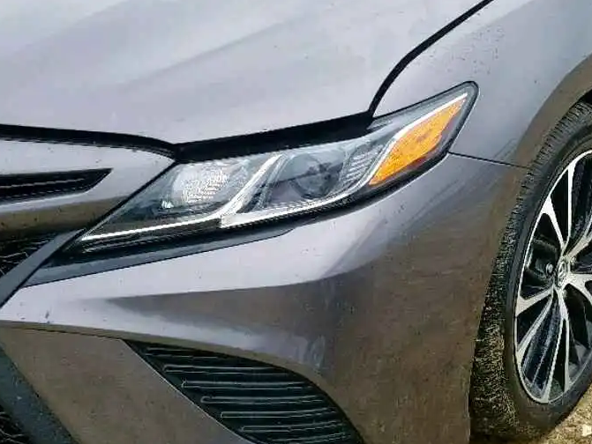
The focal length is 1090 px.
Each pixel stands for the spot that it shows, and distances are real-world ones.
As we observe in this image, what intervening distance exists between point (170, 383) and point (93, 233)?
27cm

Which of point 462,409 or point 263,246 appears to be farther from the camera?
point 462,409

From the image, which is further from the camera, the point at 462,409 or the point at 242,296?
the point at 462,409

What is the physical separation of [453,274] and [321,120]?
368 millimetres

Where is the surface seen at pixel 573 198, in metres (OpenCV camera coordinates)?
(0.58, -0.05, 2.29)

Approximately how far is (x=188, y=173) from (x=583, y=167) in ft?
3.13

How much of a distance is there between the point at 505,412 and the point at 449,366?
318 millimetres

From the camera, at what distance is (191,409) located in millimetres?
1793

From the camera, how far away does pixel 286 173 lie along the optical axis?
1755 millimetres

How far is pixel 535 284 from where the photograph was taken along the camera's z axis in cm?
224

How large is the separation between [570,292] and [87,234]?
1.17 m

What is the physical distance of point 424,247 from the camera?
1.83 m

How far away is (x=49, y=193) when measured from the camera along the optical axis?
5.77 feet

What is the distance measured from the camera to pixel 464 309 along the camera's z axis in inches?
76.3

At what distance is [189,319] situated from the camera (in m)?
1.72

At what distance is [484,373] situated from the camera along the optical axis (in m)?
2.11

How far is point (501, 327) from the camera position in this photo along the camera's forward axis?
2081 millimetres

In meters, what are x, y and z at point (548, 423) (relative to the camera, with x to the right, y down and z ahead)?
(0.55, 0.44, 2.40)

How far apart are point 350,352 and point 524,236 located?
0.49 m

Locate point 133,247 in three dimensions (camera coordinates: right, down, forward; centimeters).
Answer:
(-26, 4, 175)
